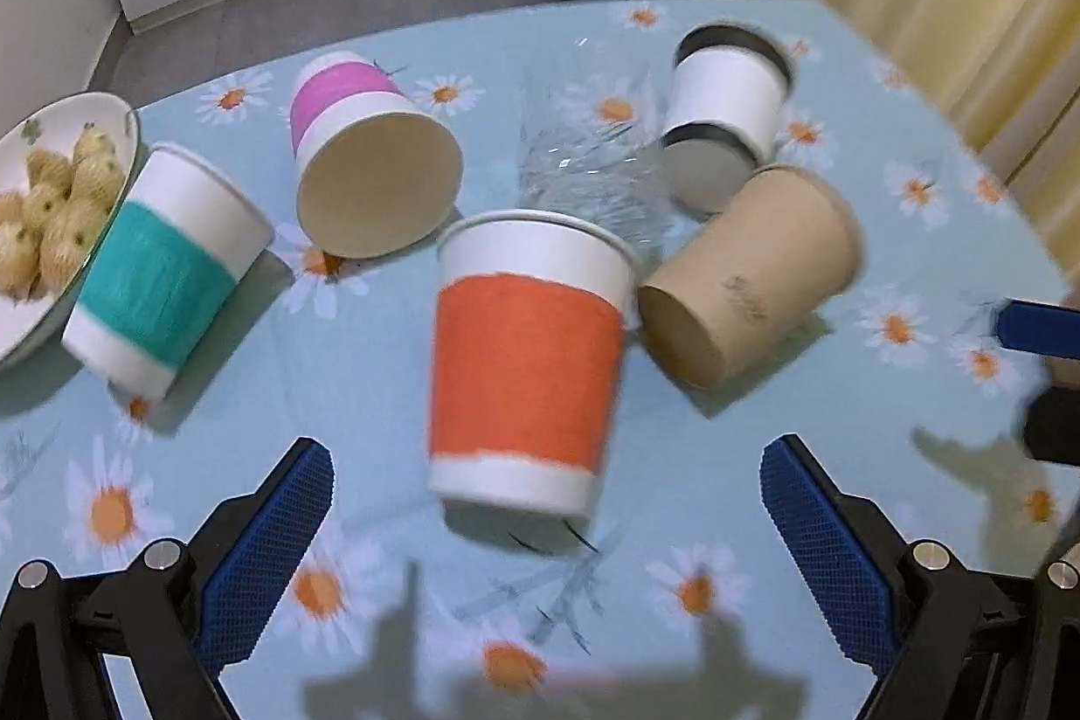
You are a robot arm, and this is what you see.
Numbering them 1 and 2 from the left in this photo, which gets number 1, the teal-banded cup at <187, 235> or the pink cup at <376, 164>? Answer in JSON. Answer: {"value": "the teal-banded cup"}
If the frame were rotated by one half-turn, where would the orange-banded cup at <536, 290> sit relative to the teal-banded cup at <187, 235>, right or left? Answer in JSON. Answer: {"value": "left"}
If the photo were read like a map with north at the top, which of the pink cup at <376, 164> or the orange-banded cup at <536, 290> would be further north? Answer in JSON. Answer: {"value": "the pink cup"}
